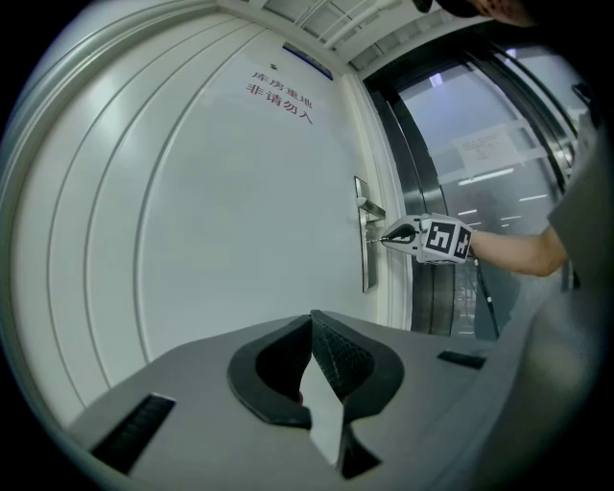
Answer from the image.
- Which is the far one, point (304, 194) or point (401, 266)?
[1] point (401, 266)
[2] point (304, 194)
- 1
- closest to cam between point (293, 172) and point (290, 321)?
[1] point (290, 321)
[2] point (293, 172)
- 1
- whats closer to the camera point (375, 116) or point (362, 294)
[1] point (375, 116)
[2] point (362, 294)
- 2
